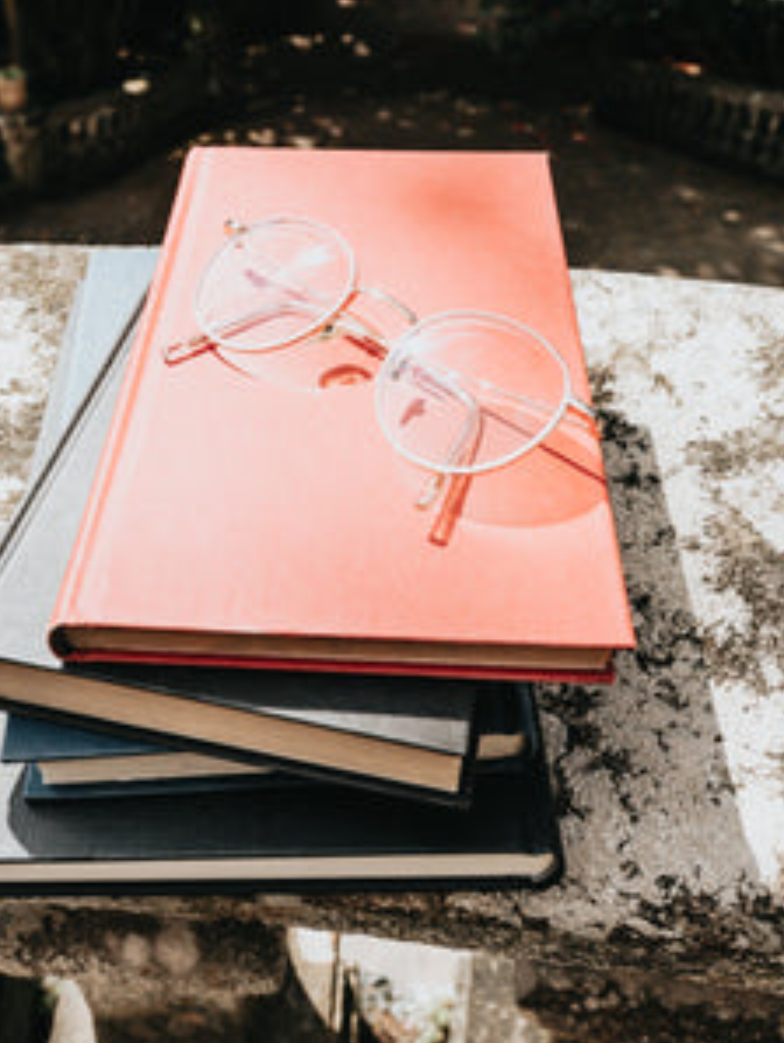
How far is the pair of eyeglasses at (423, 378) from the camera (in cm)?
47.7
